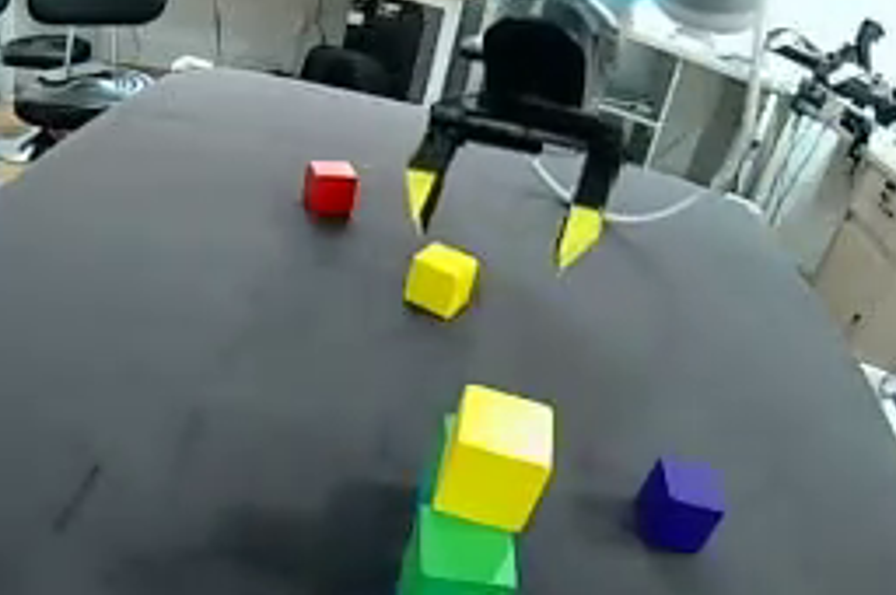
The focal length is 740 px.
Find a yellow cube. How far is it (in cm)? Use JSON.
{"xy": [495, 474], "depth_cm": 21.9}
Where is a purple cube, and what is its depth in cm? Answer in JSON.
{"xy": [680, 498], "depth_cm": 30.5}
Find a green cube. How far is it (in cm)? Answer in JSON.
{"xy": [453, 593], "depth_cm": 21.8}
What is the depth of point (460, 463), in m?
0.219
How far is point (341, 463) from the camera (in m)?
0.332
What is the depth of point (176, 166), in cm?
55.0
